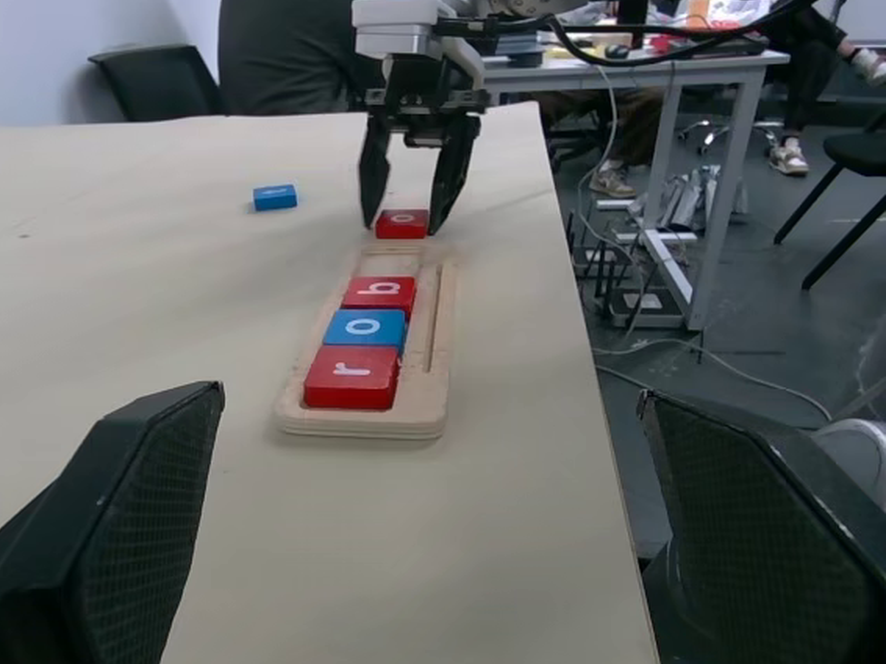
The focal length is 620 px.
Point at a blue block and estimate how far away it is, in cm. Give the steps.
Pixel: (269, 199)
Opposite edges: (253, 199), (295, 196)
Span in the image = √((295 - 253)² + (199 - 196)²) = 42 px
Physical span ≈ 2.9 cm
Depth = focal length × physical span / span in the image = 620 × 2.9 / 42 = 42.8 cm
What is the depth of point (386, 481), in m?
0.191
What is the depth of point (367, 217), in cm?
37.8
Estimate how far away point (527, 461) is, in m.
0.196
